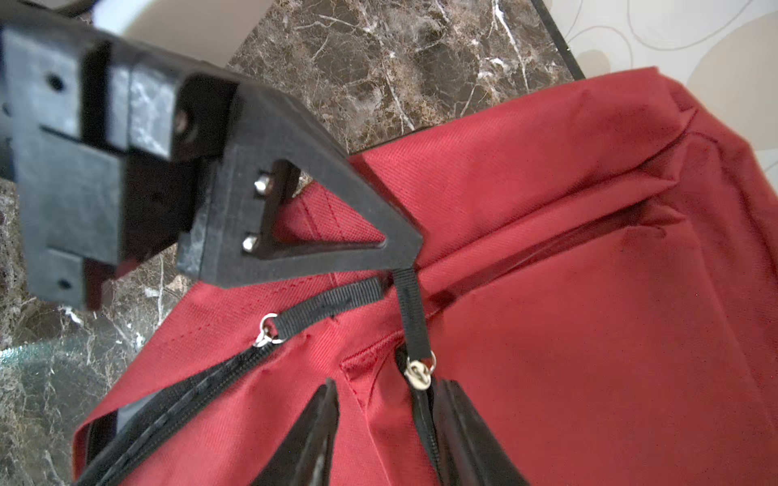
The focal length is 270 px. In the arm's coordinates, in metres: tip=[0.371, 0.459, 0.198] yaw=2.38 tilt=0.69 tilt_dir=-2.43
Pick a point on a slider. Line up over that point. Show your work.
Slider: at (418, 375)
Where the gripper would land: (381, 370)
Offset right in the image ~ 0.015 m
Offset up in the image ~ 0.002 m
Image right, in the arm's axes = (cos(yaw), sin(yaw)) = (cos(2.38), sin(2.38)) = (-0.724, 0.690)
Image up, in the arm's axes = (-sin(yaw), cos(yaw)) = (-0.690, -0.724)
Move = offset right * image right + offset up * image up = 0.015 * (-0.724, 0.690) + 0.002 * (-0.690, -0.724) = (-0.012, 0.009) m
New position = tip + move = (0.371, 0.459) + (-0.012, 0.009) = (0.359, 0.468) m
Distance to move = sqrt((-0.012)**2 + 0.009**2) = 0.015 m
Already lined up (within 0.02 m)? 0.015 < 0.02, so yes
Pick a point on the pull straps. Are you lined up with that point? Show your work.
Pull straps: at (411, 314)
Where the gripper would land: (381, 370)
Offset right in the image ~ 0.011 m
Offset up in the image ~ 0.026 m
Image right, in the arm's axes = (cos(yaw), sin(yaw)) = (cos(2.38), sin(2.38)) = (-0.724, 0.690)
Image up, in the arm's axes = (-sin(yaw), cos(yaw)) = (-0.690, -0.724)
Move = offset right * image right + offset up * image up = 0.011 * (-0.724, 0.690) + 0.026 * (-0.690, -0.724) = (-0.026, -0.011) m
New position = tip + move = (0.371, 0.459) + (-0.026, -0.011) = (0.345, 0.448) m
Distance to move = sqrt((-0.026)**2 + (-0.011)**2) = 0.028 m
Lined up (within 0.02 m)? 0.028 >= 0.02, so no
